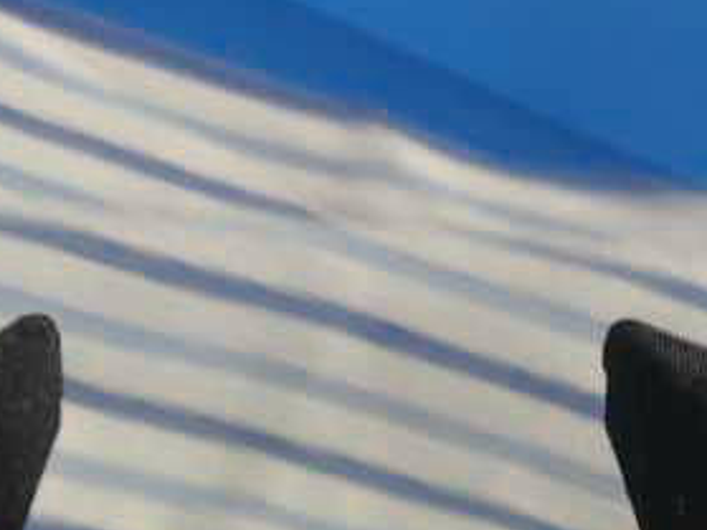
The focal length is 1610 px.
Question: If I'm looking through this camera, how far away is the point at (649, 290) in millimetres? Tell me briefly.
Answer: The distance from the camera to the point at (649, 290) is 343 millimeters.

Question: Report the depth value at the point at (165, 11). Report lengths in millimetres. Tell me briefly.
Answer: The camera is separated from the point at (165, 11) by 345 millimeters.

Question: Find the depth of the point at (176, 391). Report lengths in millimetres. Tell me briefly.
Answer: Looking through the camera, the point at (176, 391) is about 299 millimeters away.

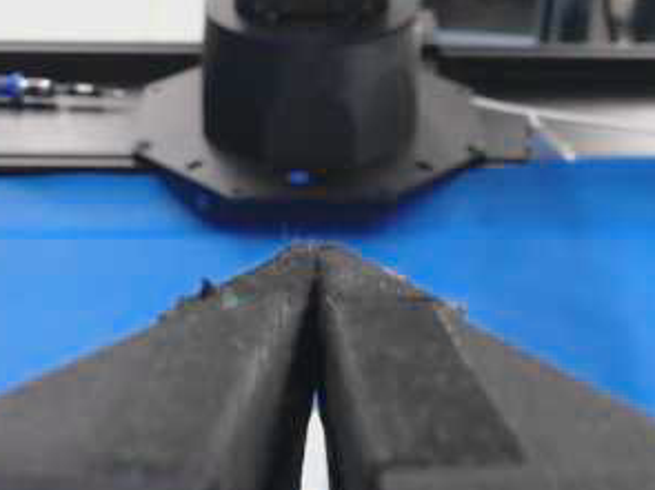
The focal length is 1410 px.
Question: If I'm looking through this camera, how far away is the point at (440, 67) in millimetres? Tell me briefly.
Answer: The distance from the camera to the point at (440, 67) is 951 millimeters.

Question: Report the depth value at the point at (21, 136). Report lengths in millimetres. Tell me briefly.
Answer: The camera is separated from the point at (21, 136) by 842 millimeters.

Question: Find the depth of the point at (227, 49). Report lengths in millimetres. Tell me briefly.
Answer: Looking through the camera, the point at (227, 49) is about 763 millimeters away.

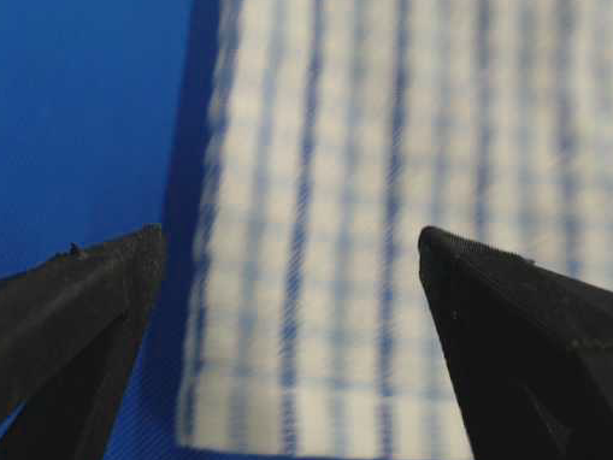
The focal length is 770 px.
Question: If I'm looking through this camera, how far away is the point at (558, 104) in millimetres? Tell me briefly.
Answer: The distance from the camera to the point at (558, 104) is 234 millimeters.

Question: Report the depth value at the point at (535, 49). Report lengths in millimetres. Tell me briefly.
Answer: The camera is separated from the point at (535, 49) by 236 millimeters.

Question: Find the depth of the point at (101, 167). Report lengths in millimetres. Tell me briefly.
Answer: Looking through the camera, the point at (101, 167) is about 202 millimeters away.

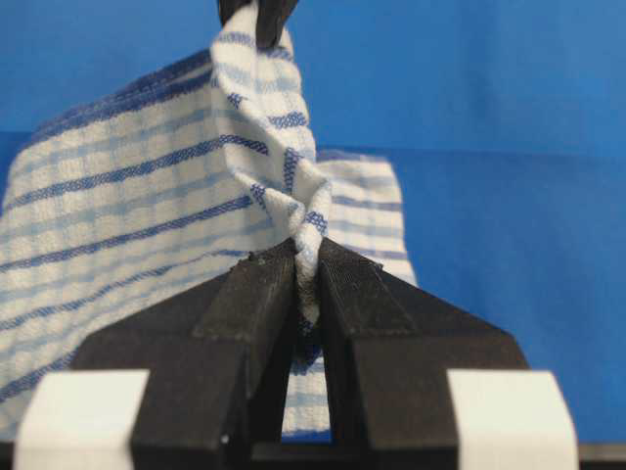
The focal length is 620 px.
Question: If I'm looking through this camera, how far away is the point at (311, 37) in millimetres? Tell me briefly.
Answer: The distance from the camera to the point at (311, 37) is 337 millimeters.

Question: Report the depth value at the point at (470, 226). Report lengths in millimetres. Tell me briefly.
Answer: The camera is separated from the point at (470, 226) by 293 millimeters.

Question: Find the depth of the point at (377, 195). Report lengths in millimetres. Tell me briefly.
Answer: Looking through the camera, the point at (377, 195) is about 296 millimeters away.

